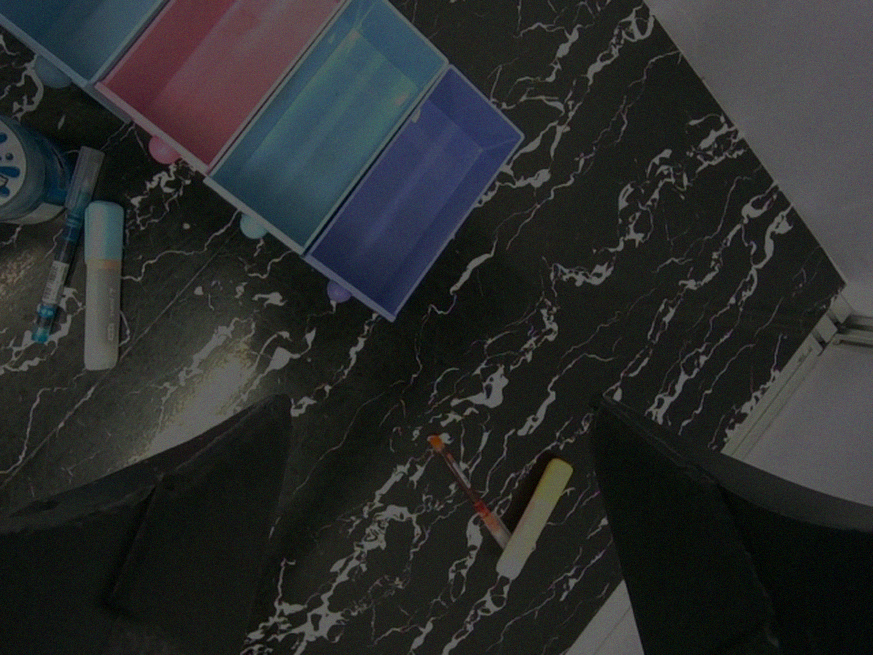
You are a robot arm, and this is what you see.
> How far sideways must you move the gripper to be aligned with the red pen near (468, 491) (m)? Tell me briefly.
Estimate: 0.03 m right.
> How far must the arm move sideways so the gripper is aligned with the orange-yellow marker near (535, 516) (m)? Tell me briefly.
Close to 0.09 m right.
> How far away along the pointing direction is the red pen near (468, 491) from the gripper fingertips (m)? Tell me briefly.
0.12 m along the approach axis.
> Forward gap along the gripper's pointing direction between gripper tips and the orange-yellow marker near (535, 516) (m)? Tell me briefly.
0.11 m forward.
